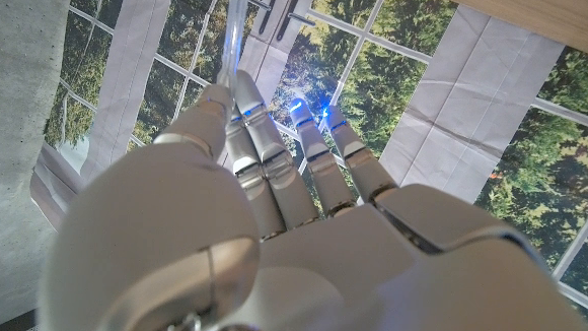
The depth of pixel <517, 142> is 31.9cm.
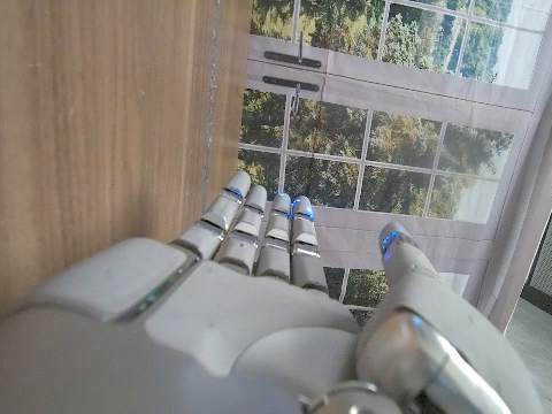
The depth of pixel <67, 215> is 14.2cm.
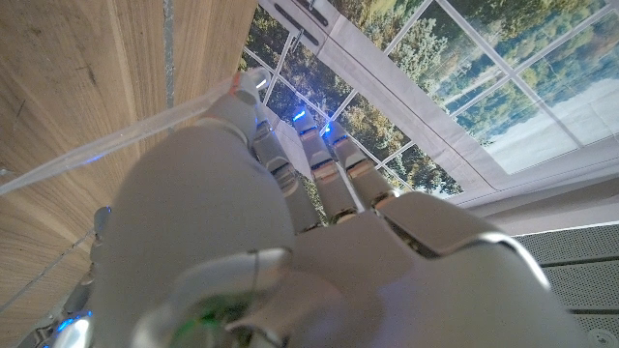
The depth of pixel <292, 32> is 50.9cm.
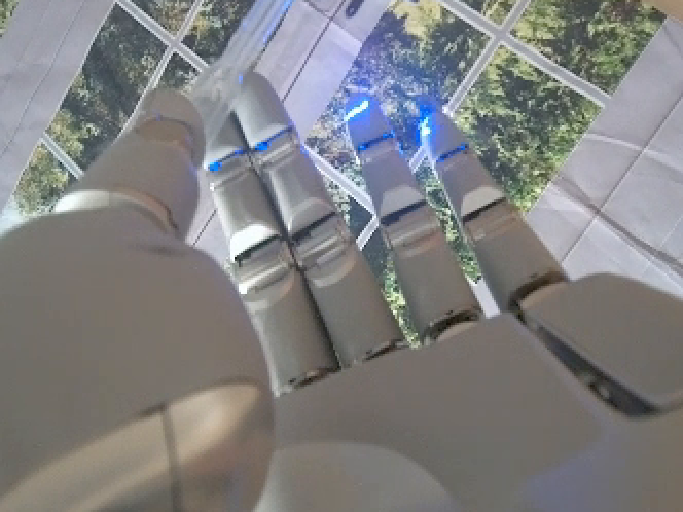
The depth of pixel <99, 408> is 4.3cm.
